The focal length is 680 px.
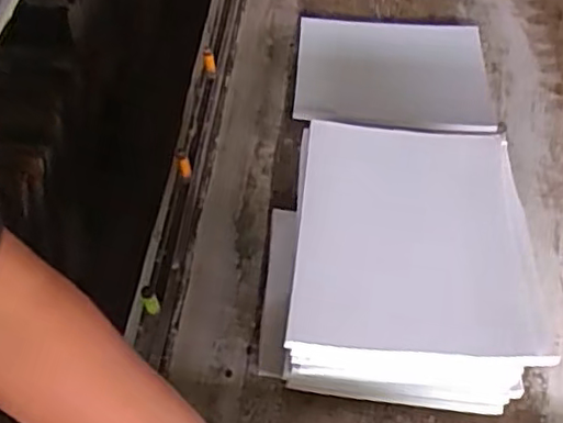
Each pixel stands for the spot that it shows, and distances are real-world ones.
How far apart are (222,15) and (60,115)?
29.98 inches

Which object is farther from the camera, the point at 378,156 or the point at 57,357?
the point at 378,156

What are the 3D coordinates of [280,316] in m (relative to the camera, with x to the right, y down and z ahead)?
(-0.001, 0.111, 0.717)

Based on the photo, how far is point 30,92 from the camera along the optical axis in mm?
1606

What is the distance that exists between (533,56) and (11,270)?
81.4 centimetres

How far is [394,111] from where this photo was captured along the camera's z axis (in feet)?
3.042

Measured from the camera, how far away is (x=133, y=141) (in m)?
1.646

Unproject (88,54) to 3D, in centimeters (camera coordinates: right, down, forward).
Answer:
(-46.5, -37.8, 163.7)

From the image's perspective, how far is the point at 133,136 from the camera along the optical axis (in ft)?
5.400

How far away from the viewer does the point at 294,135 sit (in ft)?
2.894

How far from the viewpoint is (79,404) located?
47.1cm

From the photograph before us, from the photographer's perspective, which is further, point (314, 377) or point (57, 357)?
point (314, 377)

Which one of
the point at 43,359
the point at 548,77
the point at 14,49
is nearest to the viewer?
the point at 43,359

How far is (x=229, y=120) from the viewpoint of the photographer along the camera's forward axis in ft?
2.975

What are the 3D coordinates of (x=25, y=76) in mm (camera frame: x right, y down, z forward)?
(-598, -316, 1595)

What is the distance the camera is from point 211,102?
2.926ft

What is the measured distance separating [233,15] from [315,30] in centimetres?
13.4

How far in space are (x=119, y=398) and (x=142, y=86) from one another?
49.52 inches

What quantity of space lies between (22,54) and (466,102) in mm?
1109

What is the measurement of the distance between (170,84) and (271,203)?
924 mm

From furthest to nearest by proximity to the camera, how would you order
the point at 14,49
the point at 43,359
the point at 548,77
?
the point at 14,49, the point at 548,77, the point at 43,359

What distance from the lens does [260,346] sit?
0.706m

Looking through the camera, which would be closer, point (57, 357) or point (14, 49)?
point (57, 357)
